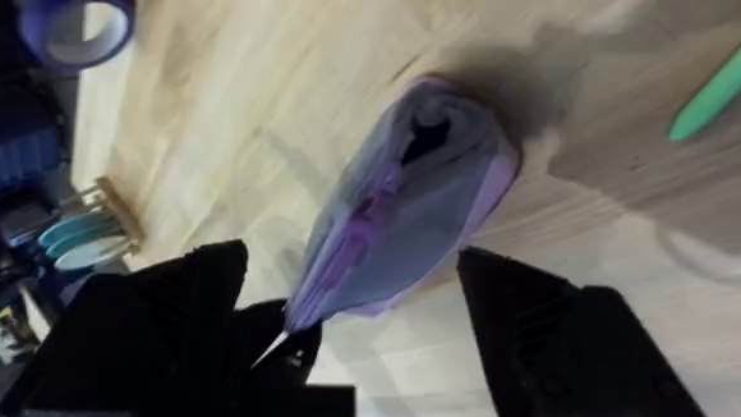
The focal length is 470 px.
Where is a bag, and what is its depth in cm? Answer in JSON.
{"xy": [428, 174], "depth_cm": 22.9}
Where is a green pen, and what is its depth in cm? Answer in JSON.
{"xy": [721, 90], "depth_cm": 18.6}
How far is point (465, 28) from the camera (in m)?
0.249
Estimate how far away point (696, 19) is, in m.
0.185
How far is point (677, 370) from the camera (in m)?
0.261
